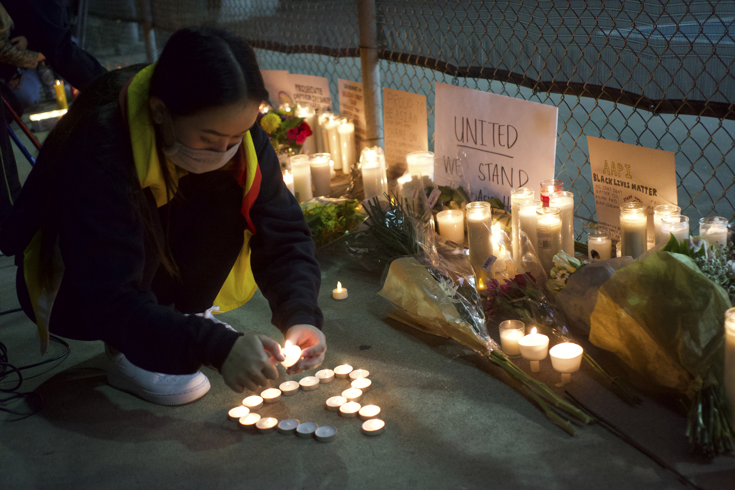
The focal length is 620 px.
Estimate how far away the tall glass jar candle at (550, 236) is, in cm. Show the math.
Edge pixels: (547, 207), (547, 274)
Actual size ≈ 25.7 cm
Size in pixels = 274 − 207 = 67 px
Depth = focal length × actual size ÷ size in pixels = 620 × 25.7 ÷ 67 = 237.8 cm
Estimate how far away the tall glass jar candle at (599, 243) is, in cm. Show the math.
Edge pixels: (598, 230), (598, 260)
Actual size ≈ 11.4 cm
Size in pixels = 260 − 230 = 30 px
Depth = focal length × actual size ÷ size in pixels = 620 × 11.4 ÷ 30 = 235.6 cm
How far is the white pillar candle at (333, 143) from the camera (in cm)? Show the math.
Edge pixels: (332, 116), (334, 169)
Actual size ≈ 35.5 cm
Size in pixels = √((334 − 332)² + (169 − 116)²) = 53 px
Depth = focal length × actual size ÷ size in pixels = 620 × 35.5 ÷ 53 = 415.3 cm
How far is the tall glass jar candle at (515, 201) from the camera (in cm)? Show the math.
Edge pixels: (518, 187), (518, 263)
Actual size ≈ 30.5 cm
Size in pixels = 263 − 187 = 76 px
Depth = focal length × actual size ÷ size in pixels = 620 × 30.5 ÷ 76 = 248.8 cm
